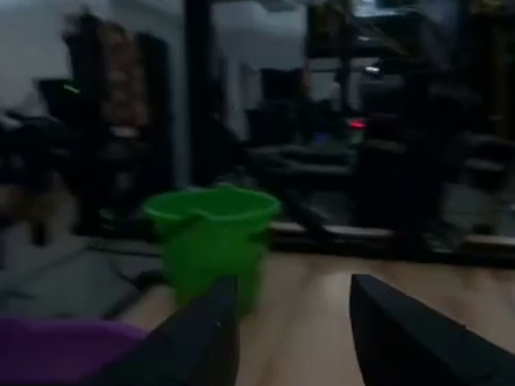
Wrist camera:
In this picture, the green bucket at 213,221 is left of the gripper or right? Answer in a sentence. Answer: In the photo, the green bucket at 213,221 is found to the left of the gripper.
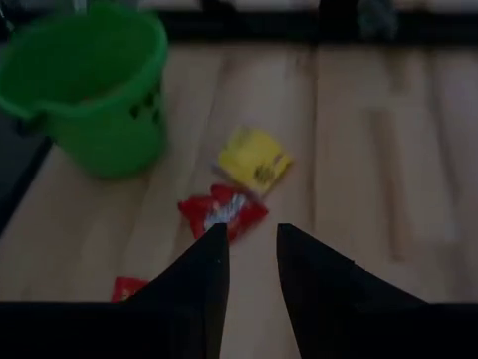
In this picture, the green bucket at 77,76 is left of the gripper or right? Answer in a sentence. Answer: In the photo, the green bucket at 77,76 is found to the left of the gripper.
